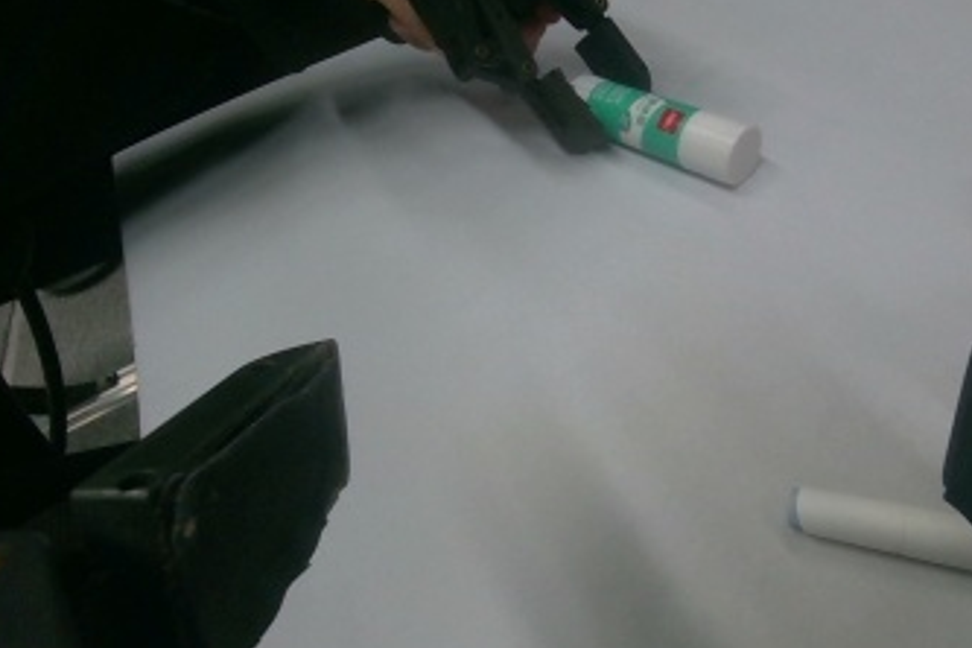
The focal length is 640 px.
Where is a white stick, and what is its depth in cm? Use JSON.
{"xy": [903, 529], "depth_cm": 15.8}
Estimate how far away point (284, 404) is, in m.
0.072
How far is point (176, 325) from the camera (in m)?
0.285
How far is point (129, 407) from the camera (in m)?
1.065
